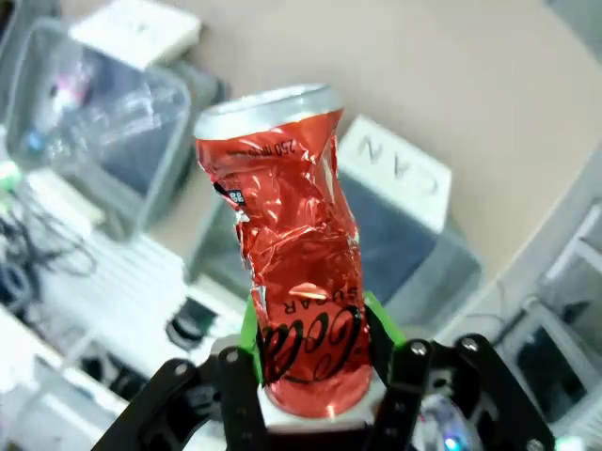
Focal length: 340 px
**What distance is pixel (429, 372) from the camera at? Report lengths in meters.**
0.093 meters

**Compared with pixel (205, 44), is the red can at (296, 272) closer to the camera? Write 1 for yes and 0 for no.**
1

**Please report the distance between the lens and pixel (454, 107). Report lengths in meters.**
0.364 meters

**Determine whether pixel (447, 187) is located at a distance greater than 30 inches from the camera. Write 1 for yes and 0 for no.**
0

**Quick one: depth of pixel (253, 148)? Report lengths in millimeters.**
100 millimeters

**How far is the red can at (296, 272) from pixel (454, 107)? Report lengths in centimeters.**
35.3 centimeters

